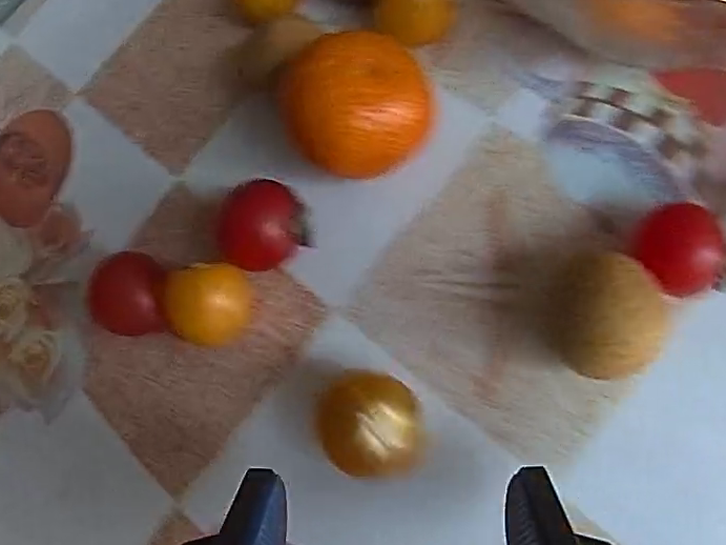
<question>how wide would u say the yellow cherry tomato is
[A] 10 cm [B] 2 cm [C] 5 cm [D] 21 cm</question>
<answer>[B]</answer>
<question>What's the camera depth reading for the yellow cherry tomato?
[A] 24 cm [B] 13 cm</question>
<answer>[B]</answer>
